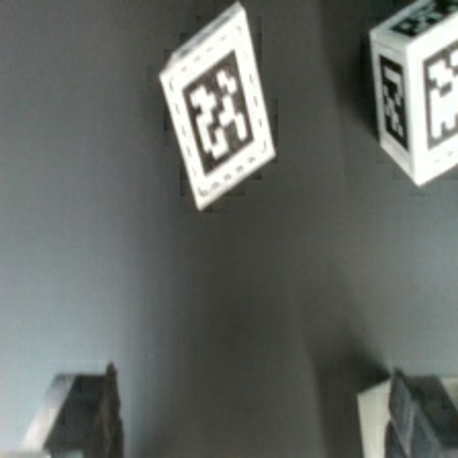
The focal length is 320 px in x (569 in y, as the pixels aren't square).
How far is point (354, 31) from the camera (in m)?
0.137
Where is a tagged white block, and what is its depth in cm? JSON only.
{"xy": [211, 86], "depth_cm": 11.1}
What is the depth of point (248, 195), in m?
0.152
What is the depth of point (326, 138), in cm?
14.7
